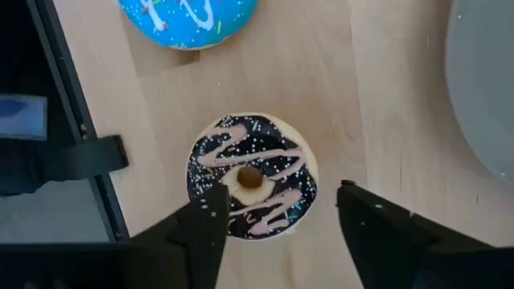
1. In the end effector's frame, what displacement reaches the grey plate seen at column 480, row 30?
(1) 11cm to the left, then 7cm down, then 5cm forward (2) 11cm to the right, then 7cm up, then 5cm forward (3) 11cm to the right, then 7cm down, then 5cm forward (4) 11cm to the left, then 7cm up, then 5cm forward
(2) 11cm to the right, then 7cm up, then 5cm forward
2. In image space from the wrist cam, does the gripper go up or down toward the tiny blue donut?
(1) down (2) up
(2) up
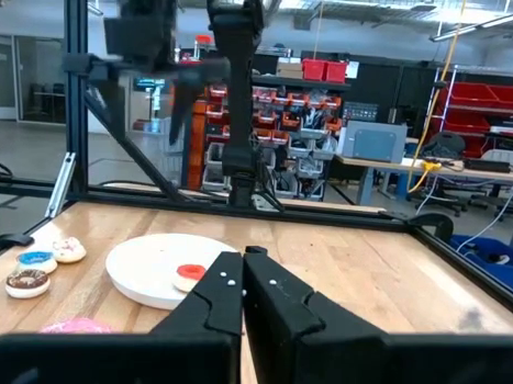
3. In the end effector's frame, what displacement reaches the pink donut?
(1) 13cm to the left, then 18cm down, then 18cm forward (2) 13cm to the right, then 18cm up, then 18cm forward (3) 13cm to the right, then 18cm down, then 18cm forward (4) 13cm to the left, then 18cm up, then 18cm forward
(1) 13cm to the left, then 18cm down, then 18cm forward
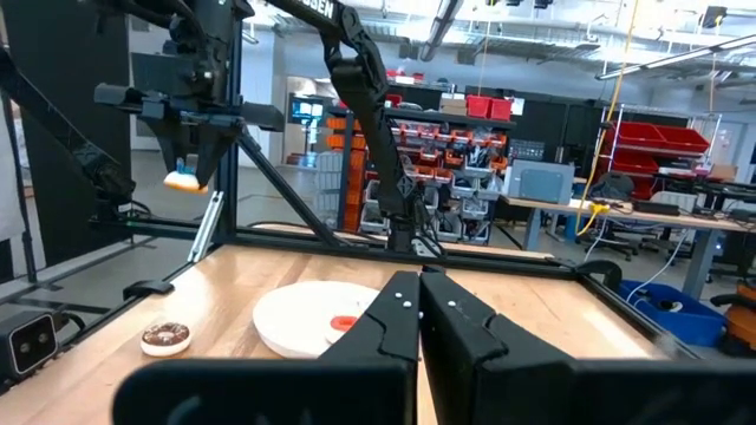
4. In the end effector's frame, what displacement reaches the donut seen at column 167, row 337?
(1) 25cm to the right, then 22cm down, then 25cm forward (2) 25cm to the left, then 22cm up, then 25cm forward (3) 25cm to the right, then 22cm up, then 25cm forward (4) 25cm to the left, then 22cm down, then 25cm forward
(4) 25cm to the left, then 22cm down, then 25cm forward
